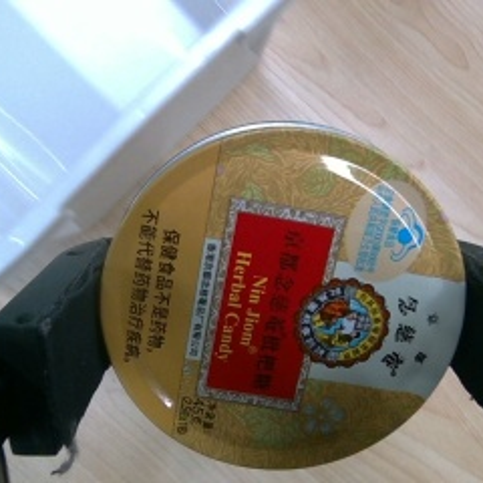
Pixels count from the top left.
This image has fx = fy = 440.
How wide must the gripper open to fit around the round candy tin?

about 7 cm

Along the viewing direction, how far away is the round candy tin?

about 8 cm

